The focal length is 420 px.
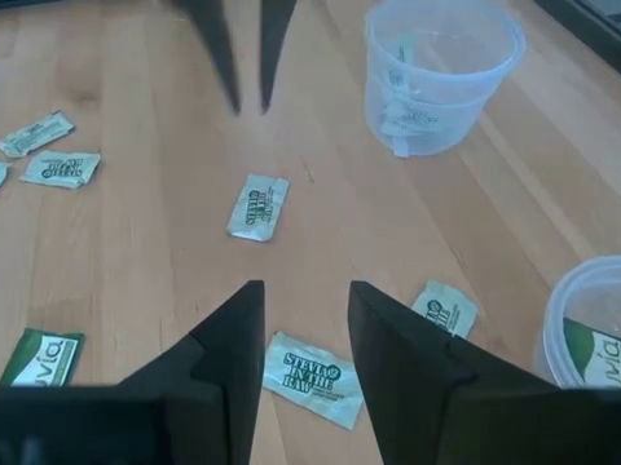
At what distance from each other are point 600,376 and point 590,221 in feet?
0.393

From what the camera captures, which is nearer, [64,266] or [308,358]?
[308,358]

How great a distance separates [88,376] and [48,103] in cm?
27.3

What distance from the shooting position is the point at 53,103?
36.8cm

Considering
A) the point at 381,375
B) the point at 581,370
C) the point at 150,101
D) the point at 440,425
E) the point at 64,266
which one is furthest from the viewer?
the point at 150,101

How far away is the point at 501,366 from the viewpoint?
65 mm

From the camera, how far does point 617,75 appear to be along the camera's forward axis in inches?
16.33

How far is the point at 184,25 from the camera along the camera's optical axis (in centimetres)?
44.9

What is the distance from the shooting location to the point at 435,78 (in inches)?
10.85

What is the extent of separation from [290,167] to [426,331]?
269 mm

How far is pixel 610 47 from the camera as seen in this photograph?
0.423m

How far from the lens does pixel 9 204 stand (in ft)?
0.984

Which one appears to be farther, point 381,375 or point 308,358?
point 308,358

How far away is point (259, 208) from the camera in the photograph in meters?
0.308

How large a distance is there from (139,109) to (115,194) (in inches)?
4.00

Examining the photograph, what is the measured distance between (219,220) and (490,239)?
0.627 feet

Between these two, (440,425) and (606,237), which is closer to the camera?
(440,425)

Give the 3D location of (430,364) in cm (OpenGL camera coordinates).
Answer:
(1.9, -2.1, -6.9)

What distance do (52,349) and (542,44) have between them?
1.671ft

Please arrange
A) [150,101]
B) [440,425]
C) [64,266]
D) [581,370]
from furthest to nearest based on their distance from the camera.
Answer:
[150,101] → [64,266] → [581,370] → [440,425]

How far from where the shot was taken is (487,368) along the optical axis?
2.48 inches

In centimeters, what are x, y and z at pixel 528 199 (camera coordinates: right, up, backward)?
(15.9, 2.4, -32.4)

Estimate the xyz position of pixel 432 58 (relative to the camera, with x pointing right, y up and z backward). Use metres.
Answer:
(0.098, 0.141, -0.349)
